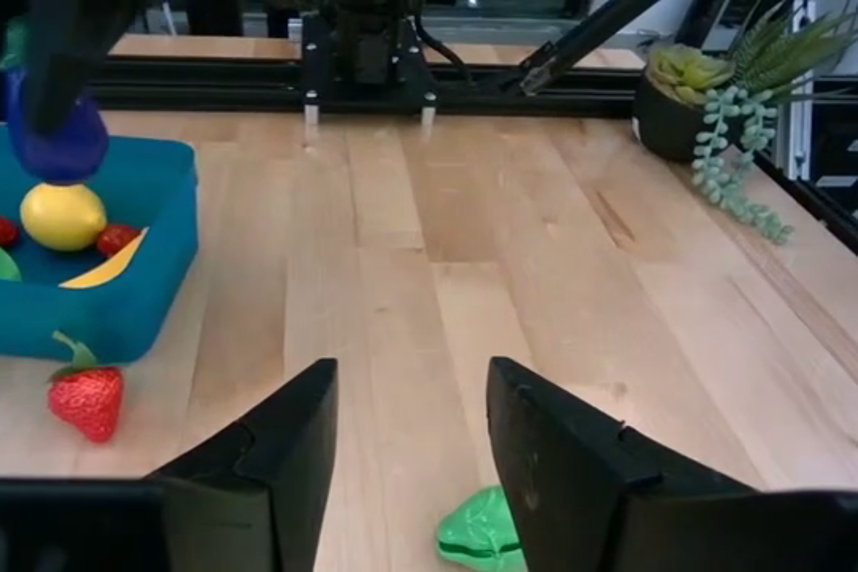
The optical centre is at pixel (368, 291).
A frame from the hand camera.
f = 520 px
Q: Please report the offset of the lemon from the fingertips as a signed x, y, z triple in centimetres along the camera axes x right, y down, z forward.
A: -18.7, -6.1, 18.8
